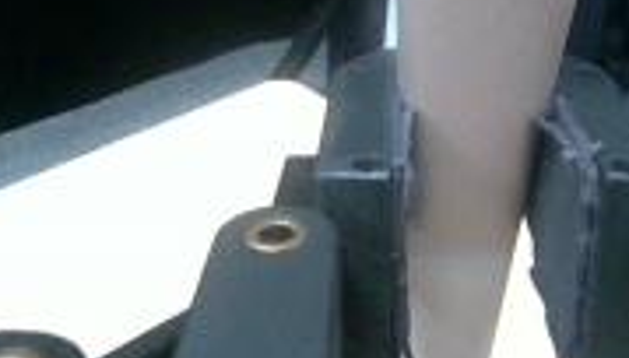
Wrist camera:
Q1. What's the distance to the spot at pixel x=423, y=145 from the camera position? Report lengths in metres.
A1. Approximately 0.089 metres

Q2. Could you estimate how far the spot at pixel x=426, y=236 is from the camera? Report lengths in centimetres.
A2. Approximately 9.7 centimetres

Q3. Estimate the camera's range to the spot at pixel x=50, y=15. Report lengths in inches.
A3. Approximately 54.8 inches

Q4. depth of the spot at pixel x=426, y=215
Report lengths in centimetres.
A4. Approximately 9.5 centimetres

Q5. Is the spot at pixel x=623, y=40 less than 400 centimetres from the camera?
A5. Yes

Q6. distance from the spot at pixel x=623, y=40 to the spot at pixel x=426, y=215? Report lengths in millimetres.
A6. Approximately 1790 millimetres

